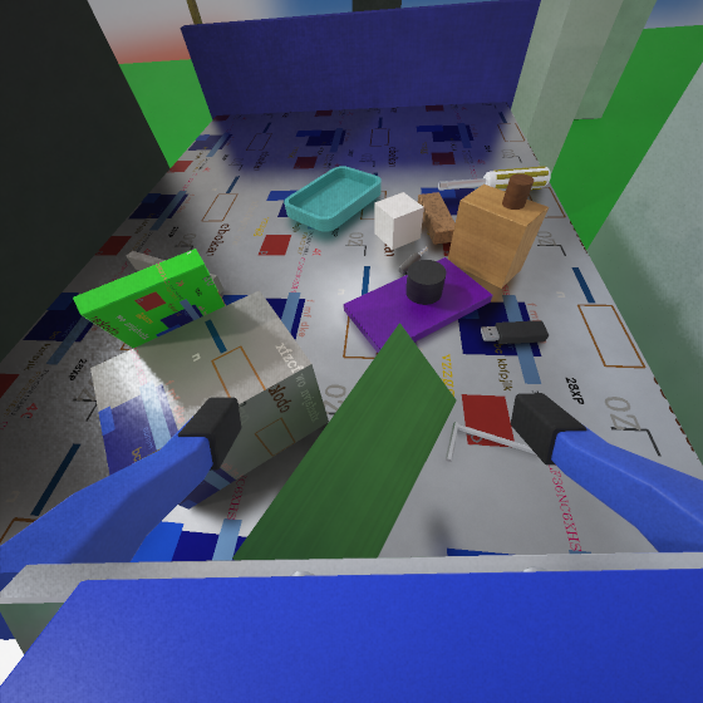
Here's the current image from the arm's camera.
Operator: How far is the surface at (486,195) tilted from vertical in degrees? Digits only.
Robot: 90
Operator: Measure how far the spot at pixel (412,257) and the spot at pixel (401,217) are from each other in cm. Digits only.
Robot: 4
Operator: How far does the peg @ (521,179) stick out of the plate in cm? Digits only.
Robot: 2
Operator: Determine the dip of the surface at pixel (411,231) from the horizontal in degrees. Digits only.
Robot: 90
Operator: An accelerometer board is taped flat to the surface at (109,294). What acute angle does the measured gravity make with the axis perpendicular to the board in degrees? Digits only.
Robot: 22
